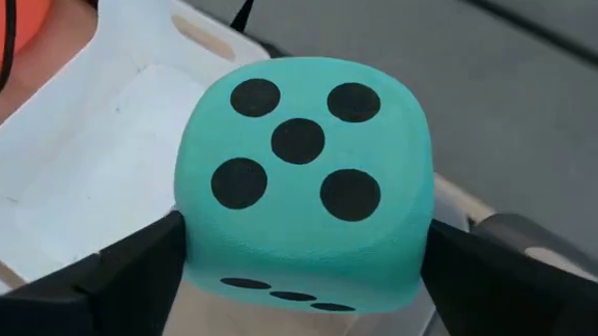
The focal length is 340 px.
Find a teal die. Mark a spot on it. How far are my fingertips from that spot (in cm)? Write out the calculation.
Where the fingertips would meet: at (301, 226), depth ~ 10.9 cm
Teal die: at (305, 167), depth ~ 9.2 cm
Forward = object depth - fingertip depth = 9.2 - 10.9 = -1.7 cm
Right of the fingertips ~ -0.1 cm
Down from the fingertips ~ -1.9 cm
Distance = sqrt(forward**2 + right**2 + down**2) = sqrt((-1.7)**2 + (-0.1)**2 + (-1.9)**2) = 2.6 cm
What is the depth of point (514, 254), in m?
0.076
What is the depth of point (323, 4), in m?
0.359
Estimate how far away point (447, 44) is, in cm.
35.9
